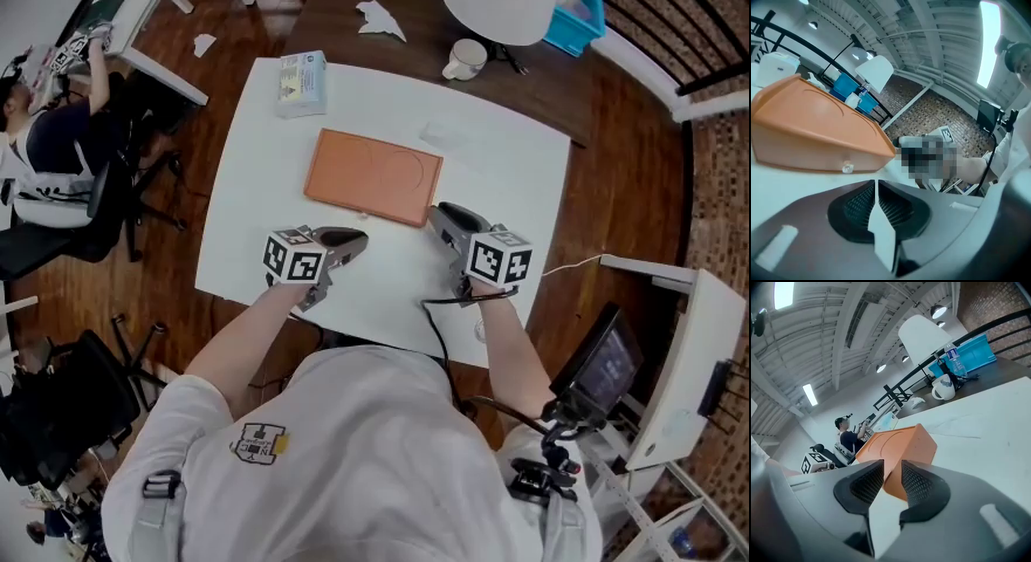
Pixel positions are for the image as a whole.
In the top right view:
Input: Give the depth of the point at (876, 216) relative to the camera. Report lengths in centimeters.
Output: 11.0
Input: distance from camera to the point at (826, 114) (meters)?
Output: 0.090
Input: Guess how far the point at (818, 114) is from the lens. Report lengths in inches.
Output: 3.0
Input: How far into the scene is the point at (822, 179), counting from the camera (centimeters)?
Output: 8.3
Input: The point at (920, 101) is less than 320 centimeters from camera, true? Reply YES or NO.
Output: YES
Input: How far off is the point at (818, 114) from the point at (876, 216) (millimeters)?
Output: 180
